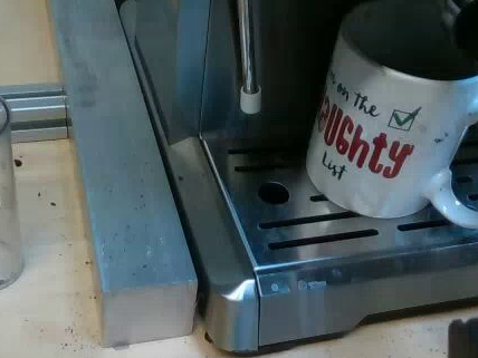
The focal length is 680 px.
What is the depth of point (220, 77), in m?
0.40
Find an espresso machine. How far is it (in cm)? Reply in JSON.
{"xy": [177, 32], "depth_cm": 38.1}
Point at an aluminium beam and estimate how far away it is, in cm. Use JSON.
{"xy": [110, 165], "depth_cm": 39.9}
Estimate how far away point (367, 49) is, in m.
0.34
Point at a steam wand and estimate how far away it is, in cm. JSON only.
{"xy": [247, 42], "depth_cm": 38.0}
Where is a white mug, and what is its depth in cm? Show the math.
Location: (389, 131)
Edge pixels: (337, 37), (468, 228)
Apparent span = √((468 − 337)² + (228 − 37)²) = 232 px
Actual span ≈ 12.8 cm
Depth = focal length × actual span ÷ apparent span = 680 × 12.8 ÷ 232 = 37.5 cm
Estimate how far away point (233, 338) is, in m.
0.36
